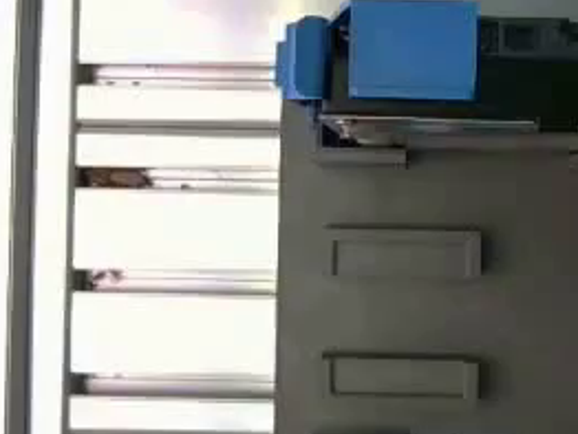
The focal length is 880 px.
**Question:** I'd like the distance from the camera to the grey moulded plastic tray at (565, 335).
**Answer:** Approx. 0.316 m

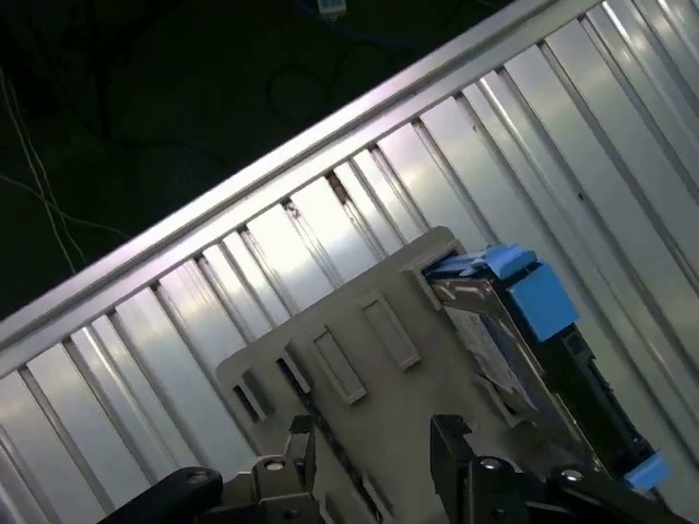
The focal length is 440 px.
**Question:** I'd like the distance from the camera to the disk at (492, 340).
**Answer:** Approx. 0.220 m

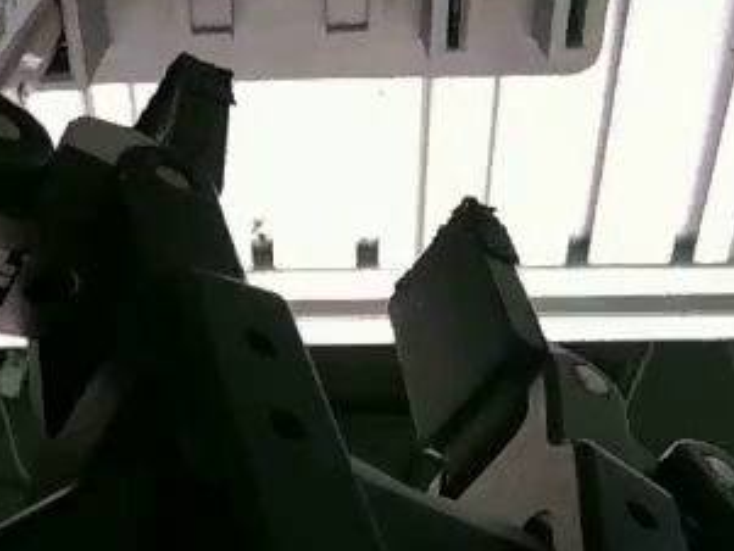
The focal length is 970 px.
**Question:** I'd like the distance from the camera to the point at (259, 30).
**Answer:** Approx. 0.305 m

